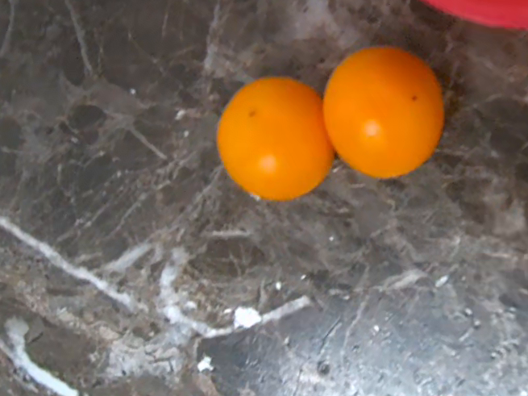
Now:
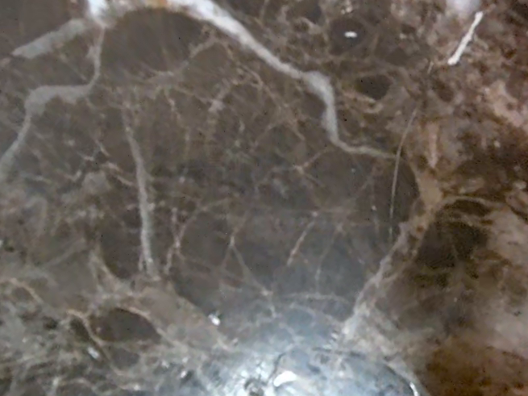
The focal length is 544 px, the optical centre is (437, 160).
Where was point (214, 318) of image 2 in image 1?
[132, 90]
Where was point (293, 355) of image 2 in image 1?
[181, 96]
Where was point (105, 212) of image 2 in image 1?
[61, 47]
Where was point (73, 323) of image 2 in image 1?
[60, 125]
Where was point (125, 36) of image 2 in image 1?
out of view
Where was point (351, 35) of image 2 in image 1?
out of view
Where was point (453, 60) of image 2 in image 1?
out of view
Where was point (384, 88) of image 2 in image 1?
out of view
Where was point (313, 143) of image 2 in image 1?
out of view
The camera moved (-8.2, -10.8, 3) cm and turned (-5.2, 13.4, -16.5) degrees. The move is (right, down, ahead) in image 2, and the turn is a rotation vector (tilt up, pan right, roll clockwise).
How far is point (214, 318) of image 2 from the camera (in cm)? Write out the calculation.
In image 1: (132, 90)
Lens distortion: small, but non-square pixels can throw off triangulation
Depth by eye ≈ 12.6 cm
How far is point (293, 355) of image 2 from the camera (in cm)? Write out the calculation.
In image 1: (181, 96)
Lens distortion: small, but non-square pixels can throw off triangulation
Depth by eye ≈ 12.6 cm
